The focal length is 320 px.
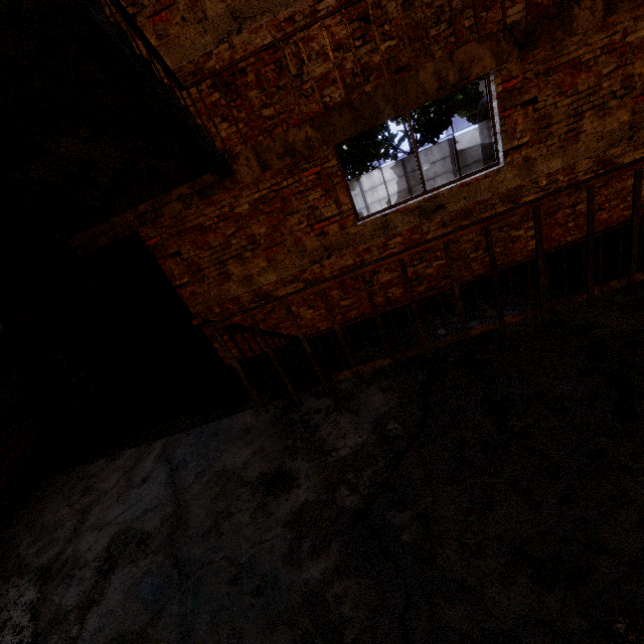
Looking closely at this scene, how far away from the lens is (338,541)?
1.46 metres

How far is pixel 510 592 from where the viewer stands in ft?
3.63

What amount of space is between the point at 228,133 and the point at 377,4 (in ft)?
8.92

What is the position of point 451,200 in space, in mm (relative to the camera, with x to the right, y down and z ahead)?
(2276, -2134, 5668)

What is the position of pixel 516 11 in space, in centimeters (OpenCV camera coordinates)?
(273, -435, 451)

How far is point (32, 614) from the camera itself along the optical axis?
1743 millimetres

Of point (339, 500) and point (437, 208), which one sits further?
point (437, 208)

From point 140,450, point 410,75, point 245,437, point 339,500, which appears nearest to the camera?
point 339,500

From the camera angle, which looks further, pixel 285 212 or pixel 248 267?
pixel 248 267

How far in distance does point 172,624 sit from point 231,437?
105 cm

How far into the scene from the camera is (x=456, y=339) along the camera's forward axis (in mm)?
5133

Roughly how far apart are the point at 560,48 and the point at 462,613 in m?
6.87

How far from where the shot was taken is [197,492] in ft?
6.65

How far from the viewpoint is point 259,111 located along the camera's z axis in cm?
497

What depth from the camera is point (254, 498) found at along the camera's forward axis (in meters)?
1.83

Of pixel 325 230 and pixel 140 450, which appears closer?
pixel 140 450

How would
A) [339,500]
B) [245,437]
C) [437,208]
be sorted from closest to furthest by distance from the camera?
[339,500] → [245,437] → [437,208]

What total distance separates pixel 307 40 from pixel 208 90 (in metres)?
1.60

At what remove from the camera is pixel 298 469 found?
6.18ft

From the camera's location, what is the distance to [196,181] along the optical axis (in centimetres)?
378

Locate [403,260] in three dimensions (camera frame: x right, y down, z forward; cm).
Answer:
(48, -36, 189)

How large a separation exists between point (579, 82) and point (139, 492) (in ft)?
24.9

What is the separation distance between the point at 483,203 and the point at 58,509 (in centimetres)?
681
